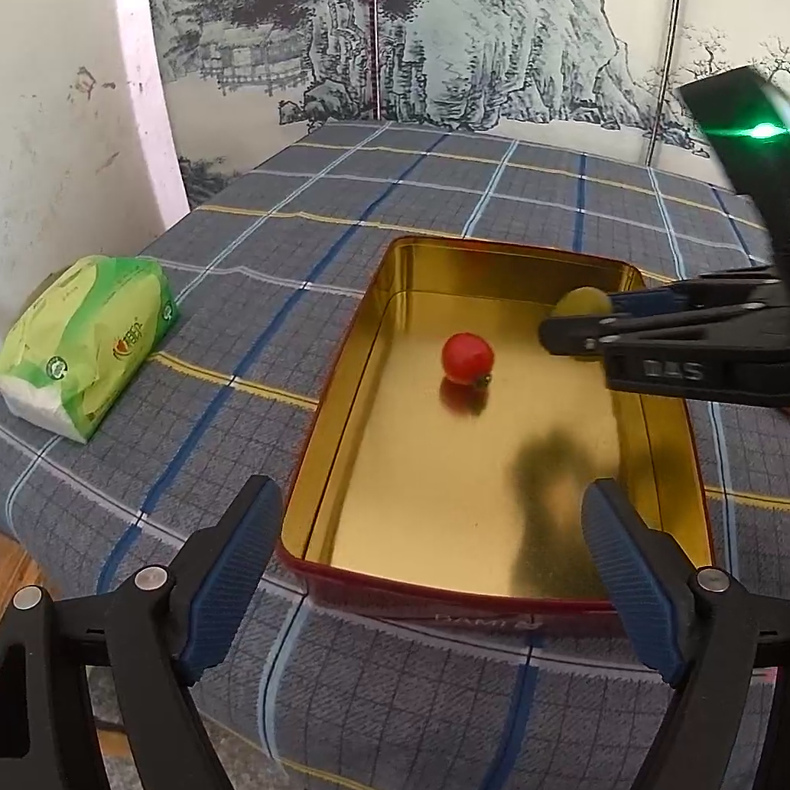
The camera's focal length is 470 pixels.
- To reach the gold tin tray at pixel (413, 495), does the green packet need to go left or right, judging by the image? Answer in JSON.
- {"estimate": "right"}
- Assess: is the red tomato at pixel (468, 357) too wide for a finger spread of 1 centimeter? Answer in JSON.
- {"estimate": true}
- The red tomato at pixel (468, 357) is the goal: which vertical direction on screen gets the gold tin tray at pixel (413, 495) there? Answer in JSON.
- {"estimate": "up"}
